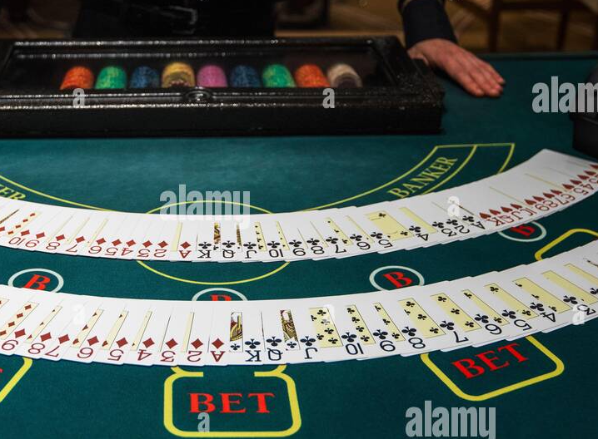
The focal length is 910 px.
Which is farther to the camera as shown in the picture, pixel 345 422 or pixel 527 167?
pixel 527 167

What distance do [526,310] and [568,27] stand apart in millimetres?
4816

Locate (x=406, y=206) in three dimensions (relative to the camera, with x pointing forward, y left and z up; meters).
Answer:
(1.49, -0.17, 0.02)

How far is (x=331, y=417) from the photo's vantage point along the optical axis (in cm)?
101

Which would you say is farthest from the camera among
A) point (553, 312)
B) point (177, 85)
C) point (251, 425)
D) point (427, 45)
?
point (427, 45)

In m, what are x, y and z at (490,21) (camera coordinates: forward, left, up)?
(4.72, -0.95, 0.99)

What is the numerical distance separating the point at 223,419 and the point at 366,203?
1.94 feet

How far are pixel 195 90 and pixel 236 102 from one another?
0.08 m

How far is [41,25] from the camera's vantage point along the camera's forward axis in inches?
216

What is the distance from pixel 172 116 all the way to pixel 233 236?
0.38 m

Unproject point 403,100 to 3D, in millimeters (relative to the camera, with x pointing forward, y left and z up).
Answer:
(1711, -190, 219)

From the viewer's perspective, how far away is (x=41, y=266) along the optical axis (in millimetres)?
1282

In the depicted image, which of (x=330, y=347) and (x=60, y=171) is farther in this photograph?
(x=60, y=171)

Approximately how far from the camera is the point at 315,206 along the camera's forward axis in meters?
1.49

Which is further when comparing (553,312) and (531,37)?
(531,37)

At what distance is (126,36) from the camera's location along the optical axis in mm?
2412

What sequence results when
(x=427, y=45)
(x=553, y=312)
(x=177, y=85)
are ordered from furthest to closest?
1. (x=427, y=45)
2. (x=177, y=85)
3. (x=553, y=312)

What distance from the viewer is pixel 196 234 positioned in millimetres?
1377

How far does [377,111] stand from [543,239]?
433 millimetres

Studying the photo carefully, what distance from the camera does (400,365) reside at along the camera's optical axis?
1108 mm

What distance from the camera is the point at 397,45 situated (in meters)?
1.93

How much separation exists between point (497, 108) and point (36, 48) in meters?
0.95

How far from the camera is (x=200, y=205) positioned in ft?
4.83
